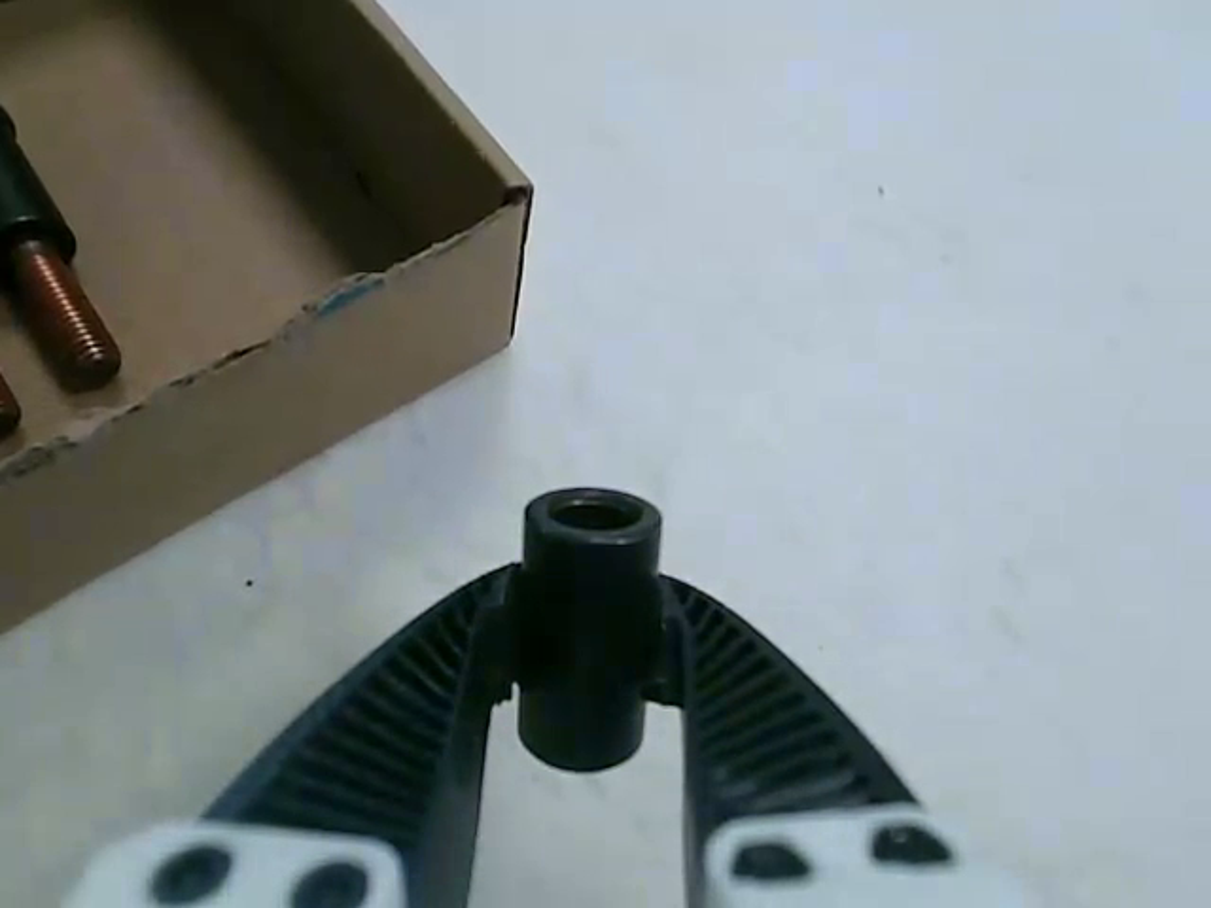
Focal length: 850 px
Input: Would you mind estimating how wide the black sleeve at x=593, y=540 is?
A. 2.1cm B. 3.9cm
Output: A
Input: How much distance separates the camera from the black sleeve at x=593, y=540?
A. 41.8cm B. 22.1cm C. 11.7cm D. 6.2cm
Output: C
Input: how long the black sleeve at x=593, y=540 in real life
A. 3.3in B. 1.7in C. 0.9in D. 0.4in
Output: B
